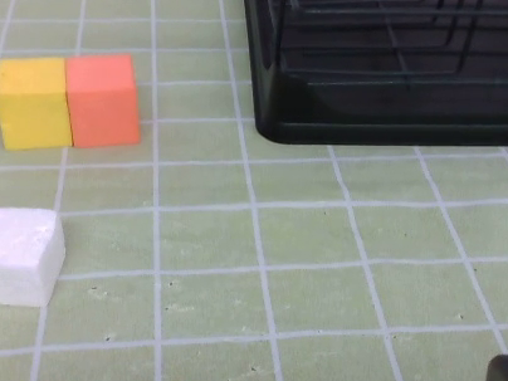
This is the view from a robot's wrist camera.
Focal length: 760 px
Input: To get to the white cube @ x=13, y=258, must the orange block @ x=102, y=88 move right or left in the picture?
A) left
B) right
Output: A
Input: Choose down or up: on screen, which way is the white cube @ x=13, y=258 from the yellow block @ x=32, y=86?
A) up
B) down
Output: B
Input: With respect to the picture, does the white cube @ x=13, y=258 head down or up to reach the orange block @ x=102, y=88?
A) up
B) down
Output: A
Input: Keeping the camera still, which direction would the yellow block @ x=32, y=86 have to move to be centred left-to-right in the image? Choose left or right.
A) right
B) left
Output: A
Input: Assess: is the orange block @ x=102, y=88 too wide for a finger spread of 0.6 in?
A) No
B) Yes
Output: B
